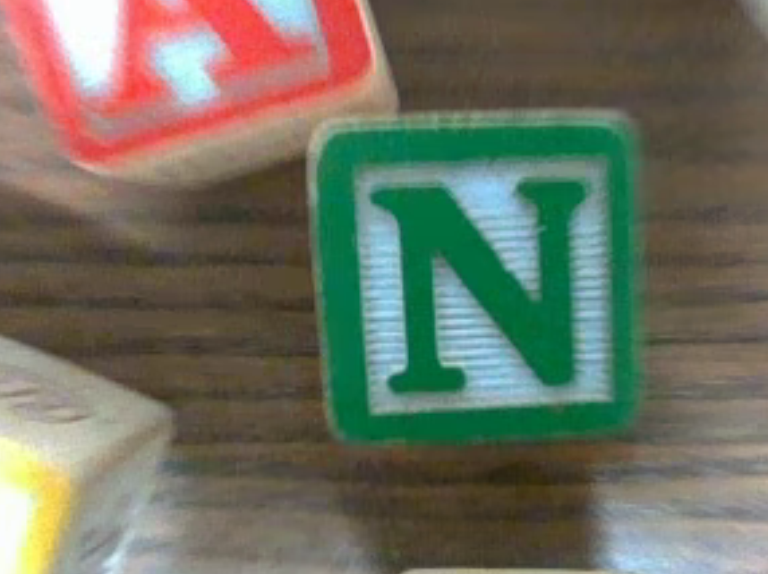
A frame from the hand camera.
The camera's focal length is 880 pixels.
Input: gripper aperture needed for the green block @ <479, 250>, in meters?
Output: 0.029 meters, roughly.
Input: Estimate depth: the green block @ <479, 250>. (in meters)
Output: Looks like 0.079 meters.
